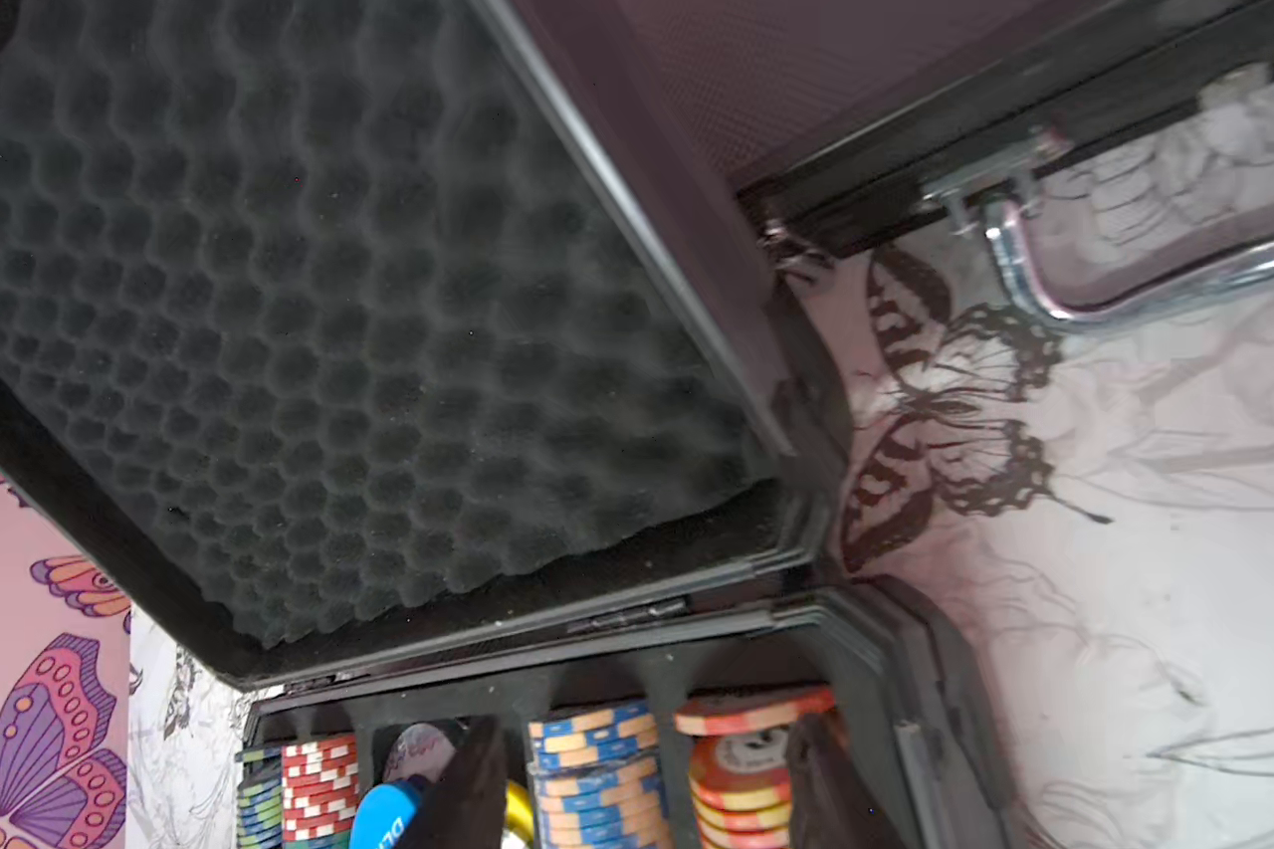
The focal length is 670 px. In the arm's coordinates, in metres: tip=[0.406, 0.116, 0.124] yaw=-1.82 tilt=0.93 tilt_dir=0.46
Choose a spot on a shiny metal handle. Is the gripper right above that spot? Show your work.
Shiny metal handle: at (1258, 275)
Going straight down, the gripper lands at: (845, 677)
Gap right in the picture ≈ 0.076 m
Gap up in the picture ≈ 0.077 m
Picture right, in the arm's axes = (cos(yaw), sin(yaw)) = (cos(-1.82), sin(-1.82)) = (-0.247, -0.969)
Picture up, in the arm's axes = (-sin(yaw), cos(yaw)) = (0.969, -0.247)
Move = gap right · picture right + gap up · picture up = 0.076 · (-0.247, -0.969) + 0.077 · (0.969, -0.247) = (0.056, -0.093) m
New position = tip + move = (0.406, 0.116) + (0.056, -0.093) = (0.462, 0.023) m
Length of the move = √(0.056² + (-0.093)²) = 0.109 m
Lined up (within 0.02 m)? 0.109 ≥ 0.02, so no
